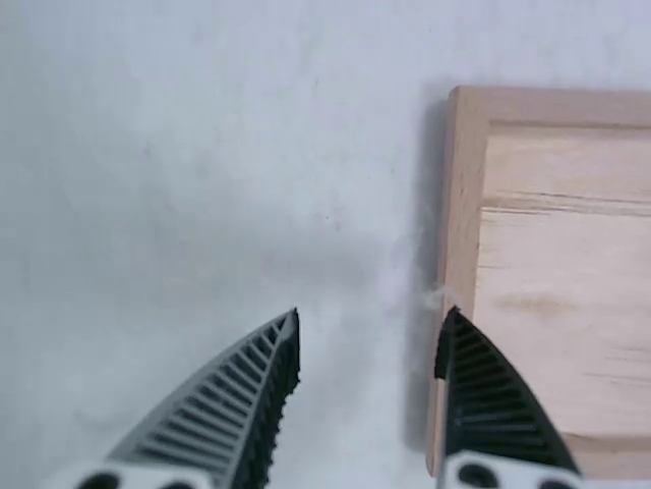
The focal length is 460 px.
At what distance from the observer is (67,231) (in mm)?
145

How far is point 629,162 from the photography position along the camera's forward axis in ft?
0.47

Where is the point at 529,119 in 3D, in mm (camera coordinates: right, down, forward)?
(59, -37, 133)

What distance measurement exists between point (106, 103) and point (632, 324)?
7.06 inches

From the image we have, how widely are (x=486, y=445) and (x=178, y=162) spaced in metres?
0.11

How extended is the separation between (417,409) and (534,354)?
0.04 metres

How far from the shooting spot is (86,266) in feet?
0.48

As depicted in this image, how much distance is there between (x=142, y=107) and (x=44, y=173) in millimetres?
37

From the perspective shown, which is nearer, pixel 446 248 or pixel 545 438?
pixel 545 438

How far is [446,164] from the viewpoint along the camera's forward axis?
0.14 metres

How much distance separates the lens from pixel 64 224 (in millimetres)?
145

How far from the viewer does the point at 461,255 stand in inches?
5.39

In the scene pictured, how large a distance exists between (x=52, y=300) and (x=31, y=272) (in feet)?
0.04

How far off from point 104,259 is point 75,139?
38 mm

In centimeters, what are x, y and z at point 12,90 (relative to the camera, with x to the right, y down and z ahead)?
(-9.5, -4.8, 14.0)

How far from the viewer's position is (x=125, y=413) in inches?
5.99

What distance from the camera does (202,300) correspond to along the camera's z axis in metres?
0.15

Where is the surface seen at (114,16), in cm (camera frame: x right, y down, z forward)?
(-6.3, -6.9, 13.8)

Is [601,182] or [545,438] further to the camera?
[601,182]

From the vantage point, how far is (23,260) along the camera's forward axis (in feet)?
0.48
